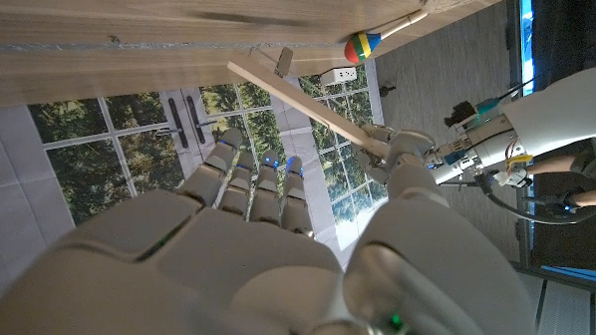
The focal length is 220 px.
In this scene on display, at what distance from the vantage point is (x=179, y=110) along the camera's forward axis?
23.67 inches

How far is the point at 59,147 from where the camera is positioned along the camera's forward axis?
1.532 ft

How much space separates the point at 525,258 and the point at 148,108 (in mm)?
2471

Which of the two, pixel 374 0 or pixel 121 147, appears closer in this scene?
pixel 374 0

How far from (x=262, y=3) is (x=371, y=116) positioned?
2.905 ft

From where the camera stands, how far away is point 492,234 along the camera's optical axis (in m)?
1.78

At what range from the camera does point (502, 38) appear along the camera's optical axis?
4.798 feet

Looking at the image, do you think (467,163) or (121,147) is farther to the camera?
(121,147)

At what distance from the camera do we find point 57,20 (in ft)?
0.80

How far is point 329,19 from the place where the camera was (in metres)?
0.43

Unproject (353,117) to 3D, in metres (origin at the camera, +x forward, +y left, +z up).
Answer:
(1.042, -0.259, 0.218)

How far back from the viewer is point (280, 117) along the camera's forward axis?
0.80 meters

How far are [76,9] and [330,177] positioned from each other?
31.81 inches

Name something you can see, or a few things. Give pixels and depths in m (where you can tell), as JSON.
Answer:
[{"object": "toy maraca", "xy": [362, 48], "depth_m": 0.534}, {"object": "strip", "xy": [303, 97]}]

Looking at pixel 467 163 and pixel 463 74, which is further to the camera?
pixel 463 74

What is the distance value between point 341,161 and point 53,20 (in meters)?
0.87

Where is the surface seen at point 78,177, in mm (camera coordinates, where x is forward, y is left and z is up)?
(482, 481, -21)

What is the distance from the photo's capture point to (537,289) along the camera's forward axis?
1540mm
